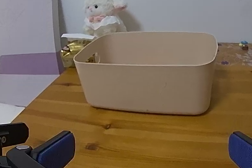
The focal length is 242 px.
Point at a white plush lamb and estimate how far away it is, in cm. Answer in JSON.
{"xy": [103, 12], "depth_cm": 76.9}
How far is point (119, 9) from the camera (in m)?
0.778
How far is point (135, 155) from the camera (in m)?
0.395
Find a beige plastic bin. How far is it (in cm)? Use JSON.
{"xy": [147, 73], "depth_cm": 43.3}
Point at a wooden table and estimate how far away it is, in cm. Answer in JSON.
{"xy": [188, 141], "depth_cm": 41.5}
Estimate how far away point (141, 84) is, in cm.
44.8
